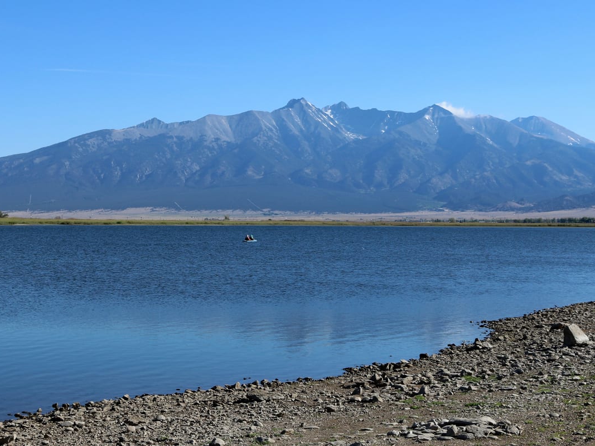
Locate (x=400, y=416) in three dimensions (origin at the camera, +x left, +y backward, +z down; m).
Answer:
(-2.17, -15.58, 4.07)

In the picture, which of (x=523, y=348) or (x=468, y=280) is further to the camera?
(x=468, y=280)

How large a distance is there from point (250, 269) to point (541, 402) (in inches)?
2050

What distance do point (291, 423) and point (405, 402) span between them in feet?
9.53

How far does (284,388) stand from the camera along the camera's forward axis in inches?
790

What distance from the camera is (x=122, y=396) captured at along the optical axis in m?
19.5

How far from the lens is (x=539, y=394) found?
1691 cm

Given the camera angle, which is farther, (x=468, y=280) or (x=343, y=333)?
(x=468, y=280)

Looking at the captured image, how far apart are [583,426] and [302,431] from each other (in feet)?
17.5

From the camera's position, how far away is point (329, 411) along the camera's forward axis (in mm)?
16615

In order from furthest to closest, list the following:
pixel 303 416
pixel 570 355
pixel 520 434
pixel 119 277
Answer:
pixel 119 277, pixel 570 355, pixel 303 416, pixel 520 434

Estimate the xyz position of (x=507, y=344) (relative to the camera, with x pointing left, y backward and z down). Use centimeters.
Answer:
(-735, -2587, 426)

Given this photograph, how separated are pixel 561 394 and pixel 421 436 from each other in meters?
5.05

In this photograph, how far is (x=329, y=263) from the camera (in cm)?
7652

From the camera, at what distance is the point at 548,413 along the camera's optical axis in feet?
49.1

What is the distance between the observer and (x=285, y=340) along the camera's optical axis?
29480 millimetres

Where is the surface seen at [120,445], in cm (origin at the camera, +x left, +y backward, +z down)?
(340, -1435, 429)

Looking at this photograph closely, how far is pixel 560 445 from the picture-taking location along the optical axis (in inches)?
492

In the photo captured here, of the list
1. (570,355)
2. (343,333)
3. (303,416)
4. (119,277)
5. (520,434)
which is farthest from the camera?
(119,277)

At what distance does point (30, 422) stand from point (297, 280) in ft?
130

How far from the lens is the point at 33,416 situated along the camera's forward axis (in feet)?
58.3

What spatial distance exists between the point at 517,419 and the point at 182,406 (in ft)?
26.0

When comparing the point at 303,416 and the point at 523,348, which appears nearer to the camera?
the point at 303,416
